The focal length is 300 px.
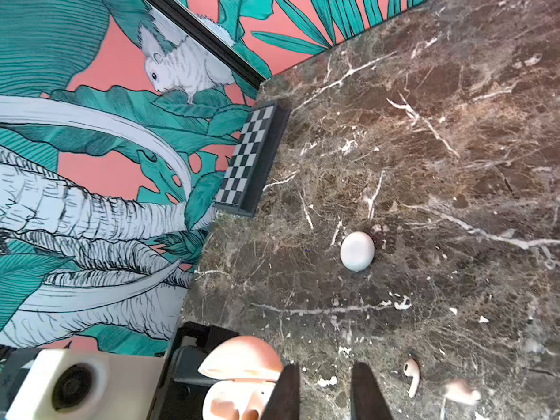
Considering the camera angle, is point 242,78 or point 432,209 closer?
point 432,209

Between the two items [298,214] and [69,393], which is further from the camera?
[298,214]

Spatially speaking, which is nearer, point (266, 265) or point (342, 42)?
point (266, 265)

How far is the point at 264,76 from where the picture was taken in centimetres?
87.8

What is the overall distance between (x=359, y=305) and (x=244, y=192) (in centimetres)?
34.5

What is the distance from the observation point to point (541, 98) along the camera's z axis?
11.08 inches

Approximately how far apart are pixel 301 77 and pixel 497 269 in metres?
0.578

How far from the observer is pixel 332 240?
0.446 metres

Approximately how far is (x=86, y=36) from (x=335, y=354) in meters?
0.752

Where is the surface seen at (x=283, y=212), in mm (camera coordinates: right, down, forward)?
(11, 5, 568)

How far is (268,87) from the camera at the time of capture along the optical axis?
0.817 meters

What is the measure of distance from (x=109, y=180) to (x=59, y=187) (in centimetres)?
8.3

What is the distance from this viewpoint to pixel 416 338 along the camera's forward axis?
0.303 meters

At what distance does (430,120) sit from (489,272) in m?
0.206

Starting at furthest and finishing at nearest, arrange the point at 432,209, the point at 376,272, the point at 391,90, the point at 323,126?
the point at 323,126
the point at 391,90
the point at 376,272
the point at 432,209

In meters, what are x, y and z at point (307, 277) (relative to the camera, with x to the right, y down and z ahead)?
(0.046, 0.098, 0.461)

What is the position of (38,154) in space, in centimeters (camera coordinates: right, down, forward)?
(-44.7, -9.9, 63.3)

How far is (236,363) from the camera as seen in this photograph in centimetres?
15.6

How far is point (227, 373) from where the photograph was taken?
0.161 metres

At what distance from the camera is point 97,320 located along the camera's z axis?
0.693 meters

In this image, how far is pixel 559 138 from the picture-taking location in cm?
25.7

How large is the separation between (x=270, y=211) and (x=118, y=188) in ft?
1.157

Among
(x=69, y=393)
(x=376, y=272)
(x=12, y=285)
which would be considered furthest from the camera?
(x=12, y=285)
